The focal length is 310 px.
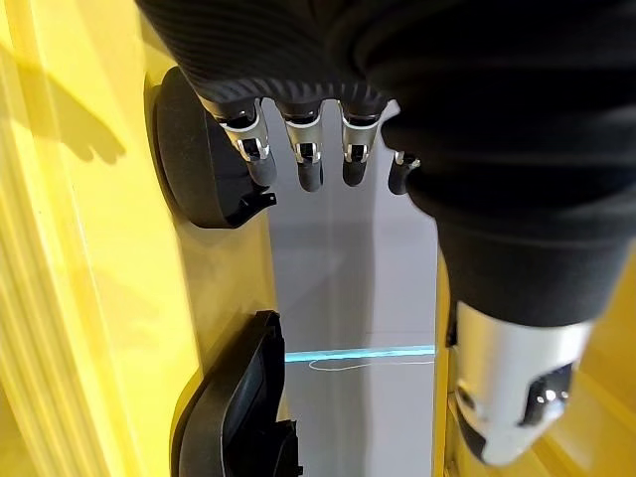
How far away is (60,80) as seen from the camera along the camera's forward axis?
0.159 m

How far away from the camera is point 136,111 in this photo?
0.739 ft

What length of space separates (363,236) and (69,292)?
73.8 cm

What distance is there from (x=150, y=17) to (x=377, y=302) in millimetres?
876

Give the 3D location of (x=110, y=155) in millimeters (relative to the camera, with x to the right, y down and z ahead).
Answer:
(-134, -63, 196)

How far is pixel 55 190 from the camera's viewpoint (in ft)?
0.518

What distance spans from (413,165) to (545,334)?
12.1 centimetres

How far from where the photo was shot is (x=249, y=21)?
0.218 ft

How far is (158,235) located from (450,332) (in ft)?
0.781

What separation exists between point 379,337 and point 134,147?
2.736ft

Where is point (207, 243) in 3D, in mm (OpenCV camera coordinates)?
(-127, -13, 338)

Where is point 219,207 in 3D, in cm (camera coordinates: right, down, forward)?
(-9.0, -4.2, 26.7)

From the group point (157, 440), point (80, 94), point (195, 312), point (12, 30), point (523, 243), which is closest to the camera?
point (523, 243)

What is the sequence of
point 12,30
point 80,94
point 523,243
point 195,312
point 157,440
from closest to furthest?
point 523,243
point 12,30
point 80,94
point 157,440
point 195,312

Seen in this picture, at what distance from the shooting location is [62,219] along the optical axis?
161 millimetres

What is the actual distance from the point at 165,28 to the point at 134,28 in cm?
21.1

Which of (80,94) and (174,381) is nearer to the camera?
(80,94)

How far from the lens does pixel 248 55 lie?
0.247 feet

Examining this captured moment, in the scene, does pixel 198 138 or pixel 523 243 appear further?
pixel 198 138

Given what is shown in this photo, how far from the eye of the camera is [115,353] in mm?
193

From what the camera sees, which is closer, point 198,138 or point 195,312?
point 198,138

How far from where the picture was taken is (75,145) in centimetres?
16.9

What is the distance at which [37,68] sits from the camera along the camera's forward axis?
0.147 meters
